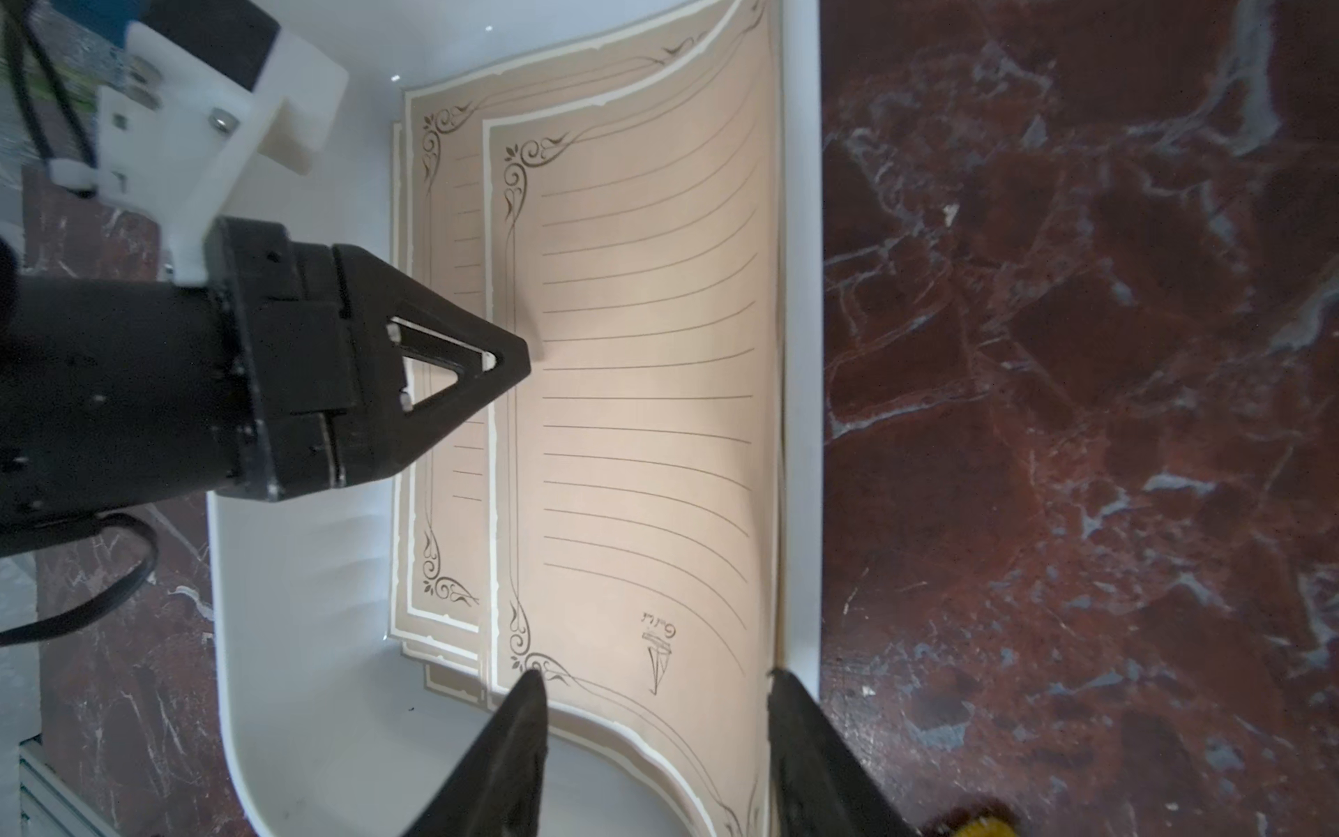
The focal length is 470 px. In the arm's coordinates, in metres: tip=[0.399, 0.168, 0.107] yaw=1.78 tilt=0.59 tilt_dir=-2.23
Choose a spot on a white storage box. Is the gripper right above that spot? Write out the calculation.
White storage box: pixel (346, 745)
Spot straight below the gripper: (748, 564)
Gap right in the image ≈ -0.190 m
Gap up in the image ≈ -0.100 m
Image right, in the arm's axes = (cos(yaw), sin(yaw)) = (cos(1.78), sin(1.78)) = (-0.208, 0.978)
Image up, in the arm's axes = (-sin(yaw), cos(yaw)) = (-0.978, -0.208)
Move = gap right · image right + gap up · image up = -0.190 · (-0.208, 0.978) + (-0.100) · (-0.978, -0.208) = (0.137, -0.165) m
Target = tip + move = (0.399, 0.168) + (0.137, -0.165) = (0.536, 0.003) m
Distance to move = √(0.137² + (-0.165)²) = 0.214 m
Lined up (within 0.02 m)? 0.214 ≥ 0.02, so no
